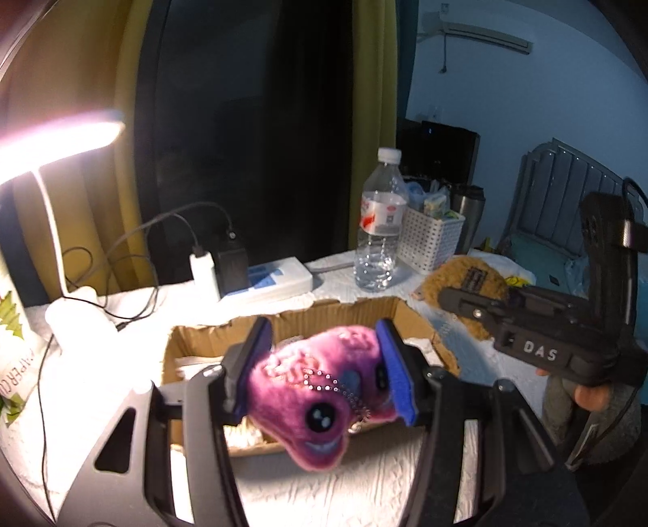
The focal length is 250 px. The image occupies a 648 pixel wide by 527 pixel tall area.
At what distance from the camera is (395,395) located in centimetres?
8.1

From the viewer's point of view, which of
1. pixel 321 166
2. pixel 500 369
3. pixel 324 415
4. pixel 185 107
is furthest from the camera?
pixel 321 166

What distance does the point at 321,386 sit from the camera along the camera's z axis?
7.8 centimetres

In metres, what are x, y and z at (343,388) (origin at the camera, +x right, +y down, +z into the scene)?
(0.008, 0.045, 0.081)

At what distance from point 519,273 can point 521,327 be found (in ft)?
1.382

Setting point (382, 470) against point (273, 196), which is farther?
point (273, 196)

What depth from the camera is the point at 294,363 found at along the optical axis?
0.084 metres

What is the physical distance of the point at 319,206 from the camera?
102.7 centimetres

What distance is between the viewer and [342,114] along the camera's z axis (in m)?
0.834

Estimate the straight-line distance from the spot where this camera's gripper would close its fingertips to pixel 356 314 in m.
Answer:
0.152

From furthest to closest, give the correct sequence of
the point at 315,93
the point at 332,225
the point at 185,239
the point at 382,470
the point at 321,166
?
the point at 332,225 → the point at 321,166 → the point at 315,93 → the point at 185,239 → the point at 382,470

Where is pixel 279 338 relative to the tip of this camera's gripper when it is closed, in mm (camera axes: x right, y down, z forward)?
(-45, 47, 125)

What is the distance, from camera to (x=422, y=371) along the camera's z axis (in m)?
0.075

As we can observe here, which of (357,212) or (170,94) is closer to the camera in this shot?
(170,94)

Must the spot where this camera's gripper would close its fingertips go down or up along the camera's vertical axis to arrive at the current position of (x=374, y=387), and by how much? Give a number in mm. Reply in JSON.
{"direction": "down", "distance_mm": 18}

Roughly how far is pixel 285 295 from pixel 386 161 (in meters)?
0.241

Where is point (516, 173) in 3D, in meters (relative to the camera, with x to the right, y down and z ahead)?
(1.552, -0.708, 1.441)

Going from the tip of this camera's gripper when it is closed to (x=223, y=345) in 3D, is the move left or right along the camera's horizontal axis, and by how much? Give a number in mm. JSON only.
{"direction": "left", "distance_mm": 104}

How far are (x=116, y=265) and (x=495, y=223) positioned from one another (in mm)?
2327

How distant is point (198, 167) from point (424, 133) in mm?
1625

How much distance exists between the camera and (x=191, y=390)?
0.201 ft

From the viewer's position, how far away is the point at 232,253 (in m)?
0.308

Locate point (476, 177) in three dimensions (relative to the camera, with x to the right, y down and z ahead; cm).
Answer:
(124.4, -67.8, 164.1)

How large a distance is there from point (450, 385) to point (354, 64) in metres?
1.014

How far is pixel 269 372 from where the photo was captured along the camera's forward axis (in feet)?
0.261

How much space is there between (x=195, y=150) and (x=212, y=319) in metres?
0.526

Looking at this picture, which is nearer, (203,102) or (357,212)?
(203,102)
